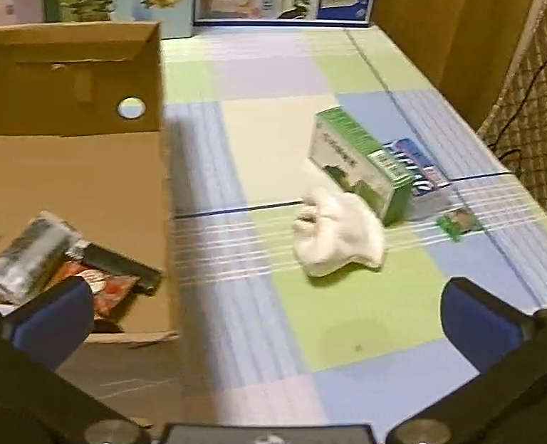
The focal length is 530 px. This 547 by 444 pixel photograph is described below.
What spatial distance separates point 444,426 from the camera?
6.5cm

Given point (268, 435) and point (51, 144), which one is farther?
point (51, 144)

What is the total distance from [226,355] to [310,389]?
0.065 m

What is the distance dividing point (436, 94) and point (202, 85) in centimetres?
30.8

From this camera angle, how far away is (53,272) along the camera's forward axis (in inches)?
15.64

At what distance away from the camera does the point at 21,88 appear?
0.474 m

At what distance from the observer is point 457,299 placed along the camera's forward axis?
12.5 centimetres

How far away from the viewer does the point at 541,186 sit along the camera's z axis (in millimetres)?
981

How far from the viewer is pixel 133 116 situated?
0.529 metres

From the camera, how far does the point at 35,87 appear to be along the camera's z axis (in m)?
0.477

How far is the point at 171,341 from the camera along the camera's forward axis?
0.235 meters

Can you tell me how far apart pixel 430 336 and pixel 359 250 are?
93mm

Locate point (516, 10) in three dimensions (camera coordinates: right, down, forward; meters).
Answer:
(0.535, -0.447, 1.008)

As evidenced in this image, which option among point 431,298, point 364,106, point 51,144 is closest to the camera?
point 431,298

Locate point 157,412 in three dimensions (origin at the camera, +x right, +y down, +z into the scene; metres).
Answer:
(-0.065, 0.110, 0.288)

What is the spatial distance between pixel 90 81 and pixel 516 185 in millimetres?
470

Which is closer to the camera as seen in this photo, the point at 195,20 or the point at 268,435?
the point at 268,435
